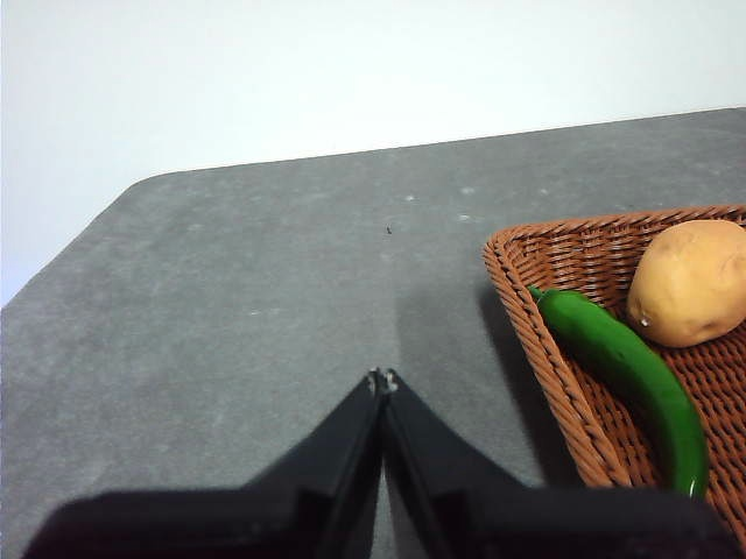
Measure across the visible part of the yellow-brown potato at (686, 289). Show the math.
Real size ≈ 7.4 cm
Opposite edges: (686, 221), (686, 346)
Apparent size = 346 - 221 = 125 px
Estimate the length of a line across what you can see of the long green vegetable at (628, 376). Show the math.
Real size ≈ 12.6 cm
Opposite edges: (566, 290), (706, 483)
Apparent size = √((706 - 566)² + (483 - 290)²) = 238 px
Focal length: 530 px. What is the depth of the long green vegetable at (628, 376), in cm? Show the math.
Depth = focal length · real size / apparent size = 530 · 12.6 / 238 = 28.1 cm
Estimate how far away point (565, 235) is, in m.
0.349
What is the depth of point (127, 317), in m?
0.426
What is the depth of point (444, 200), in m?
0.571
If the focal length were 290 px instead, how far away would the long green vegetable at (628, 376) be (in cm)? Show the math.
Depth = focal length · real size / apparent size = 290 · 12.6 / 238 = 15.4 cm
